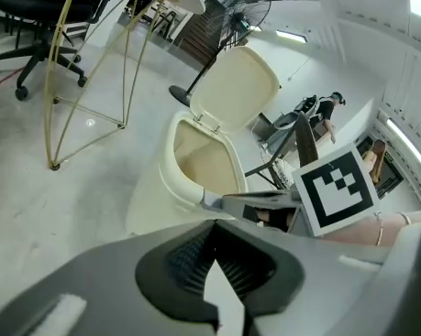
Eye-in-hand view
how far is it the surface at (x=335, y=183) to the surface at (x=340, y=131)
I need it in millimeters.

About 3191 millimeters.

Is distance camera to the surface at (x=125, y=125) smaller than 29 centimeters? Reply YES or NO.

NO

